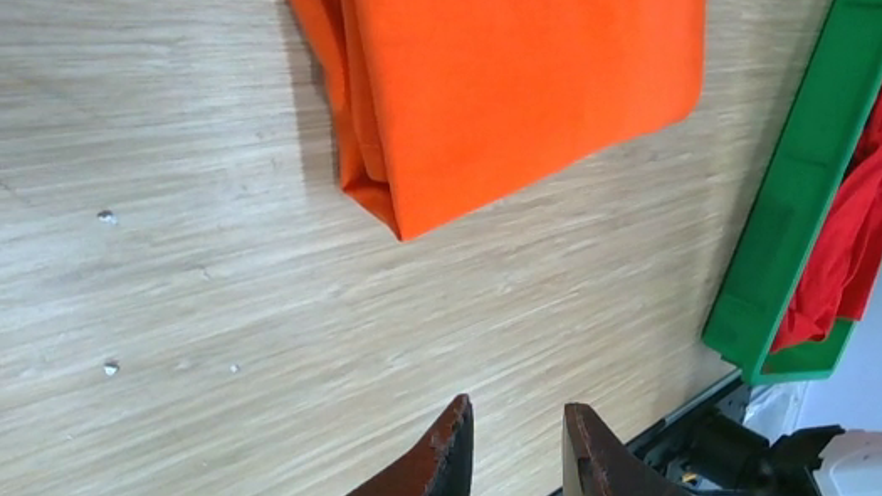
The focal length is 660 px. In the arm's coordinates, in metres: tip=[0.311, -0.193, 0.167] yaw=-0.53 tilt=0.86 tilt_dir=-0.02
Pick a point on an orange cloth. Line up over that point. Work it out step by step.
Orange cloth: at (491, 51)
Going straight down, the gripper lands at: (225, 234)
Error right in the image ≈ 0.097 m
Error up in the image ≈ 0.059 m
Image right, in the arm's axes = (cos(yaw), sin(yaw)) = (cos(-0.53), sin(-0.53)) = (0.863, -0.506)
Image up, in the arm's axes = (-sin(yaw), cos(yaw)) = (0.506, 0.863)
Move = error right · image right + error up · image up = 0.097 · (0.863, -0.506) + 0.059 · (0.506, 0.863) = (0.114, 0.002) m
Target = tip + move = (0.311, -0.193) + (0.114, 0.002) = (0.425, -0.191) m
Length of the move = √(0.114² + 0.002²) = 0.114 m
Already lined up (within 0.02 m)? 0.114 ≥ 0.02, so no
